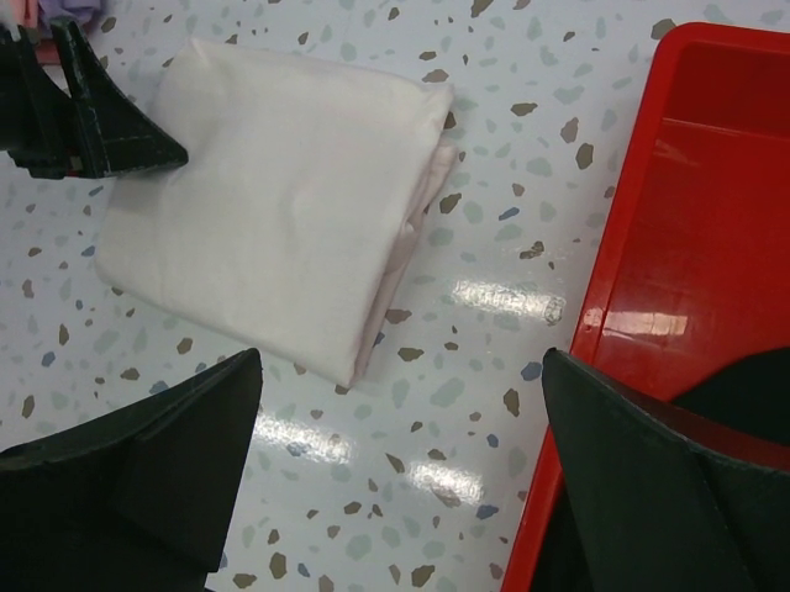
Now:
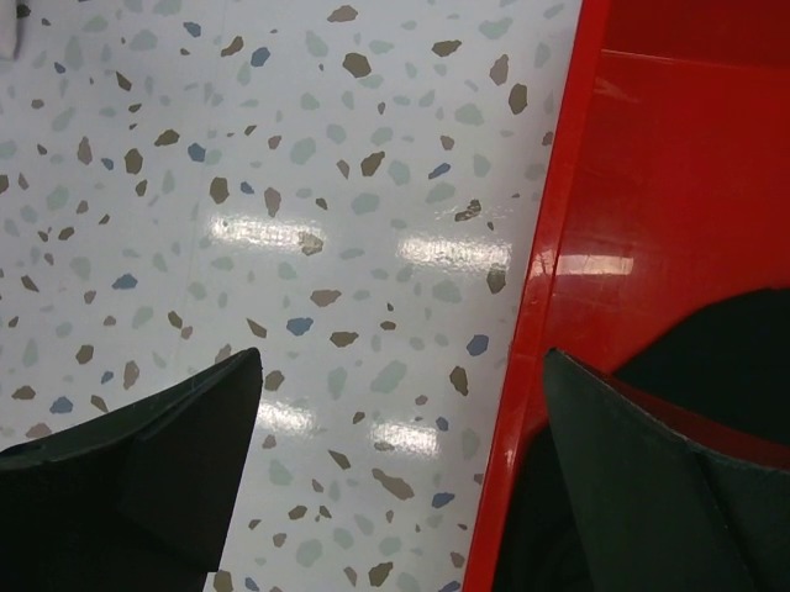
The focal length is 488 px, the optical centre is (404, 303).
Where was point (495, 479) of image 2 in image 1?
[541, 486]
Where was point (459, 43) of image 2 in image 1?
[535, 106]
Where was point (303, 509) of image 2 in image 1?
[357, 506]
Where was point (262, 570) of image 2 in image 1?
[314, 558]
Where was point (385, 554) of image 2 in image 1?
[429, 557]
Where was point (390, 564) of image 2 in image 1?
[432, 567]
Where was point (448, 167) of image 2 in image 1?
[517, 211]
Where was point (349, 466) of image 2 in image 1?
[404, 471]
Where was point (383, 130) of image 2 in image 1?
[462, 174]
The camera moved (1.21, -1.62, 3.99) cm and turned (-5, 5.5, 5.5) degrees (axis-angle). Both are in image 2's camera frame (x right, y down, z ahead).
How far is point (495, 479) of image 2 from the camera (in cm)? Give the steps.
Match in image 1: (541, 486)
Lens distortion: small
With the camera's turn undone = (541, 486) rotated by (5, -5.5, -5.5) degrees = (503, 424)
Parallax in y = 424 − 479 = -55 px
Pixels from centre = 424 − 303 = 121 px
Depth = (focal length × move down − pixels from centre × move ahead) ÷ parallax = (488 × (-1.62) − 121 × 3.99) ÷ (-55) = (-790.56 − 482.79) ÷ (-55) = -1273.35 ÷ (-55) = 23.2 cm
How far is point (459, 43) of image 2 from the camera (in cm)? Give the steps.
Match in image 1: (535, 106)
Lens distortion: small
With the camera's turn undone = (535, 106) rotated by (5, -5.5, -5.5) degrees = (468, 49)
Parallax in x = 468 − 459 = 9 px, too small to triangulate
Depth ≈ 32.5 cm
